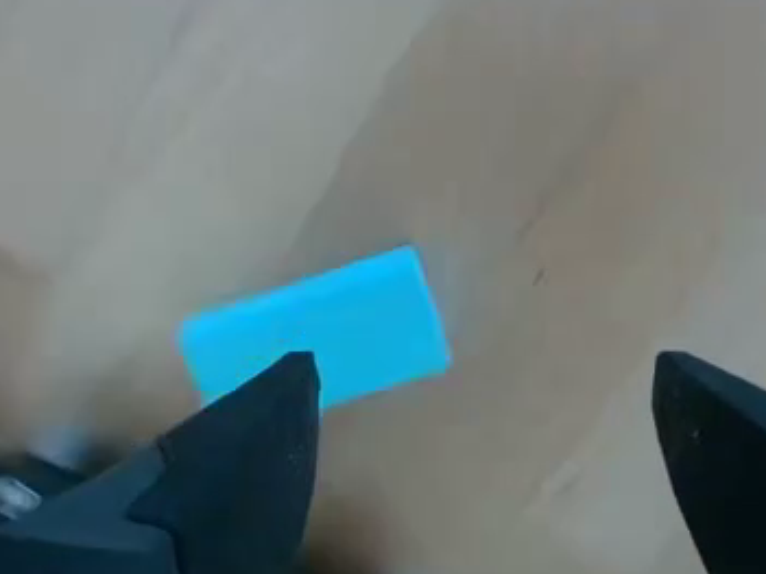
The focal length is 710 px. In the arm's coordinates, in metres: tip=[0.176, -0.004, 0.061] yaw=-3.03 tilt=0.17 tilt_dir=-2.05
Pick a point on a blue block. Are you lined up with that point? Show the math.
Blue block: at (317, 328)
Where the gripper would land: (432, 287)
Gap right in the image ≈ -0.028 m
Gap up in the image ≈ -0.010 m
Image right, in the arm's axes = (cos(yaw), sin(yaw)) = (cos(-3.03), sin(-3.03)) = (-0.994, -0.111)
Image up, in the arm's axes = (-sin(yaw), cos(yaw)) = (0.111, -0.994)
Move = gap right × image right + gap up × image up = -0.028 × (-0.994, -0.111) + (-0.010) × (0.111, -0.994) = (0.027, 0.013) m
Target = tip + move = (0.176, -0.004) + (0.027, 0.013) = (0.203, 0.009) m
Distance to move = √(0.027² + 0.013²) = 0.030 m
Lined up (within 0.02 m)? 0.030 ≥ 0.02, so no
